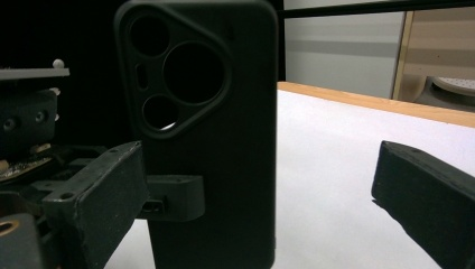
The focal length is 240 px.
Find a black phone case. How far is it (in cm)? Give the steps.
Location: (196, 46)
Edges: (133, 134), (275, 134)
Size in pixels = 275 - 133 = 142 px
True size ~ 6.1 cm
Distance = focal length * true size / size in pixels = 240 * 6.1 / 142 = 10.3 cm
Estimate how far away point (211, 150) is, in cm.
10.6
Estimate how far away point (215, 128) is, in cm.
10.2
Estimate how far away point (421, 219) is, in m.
0.08
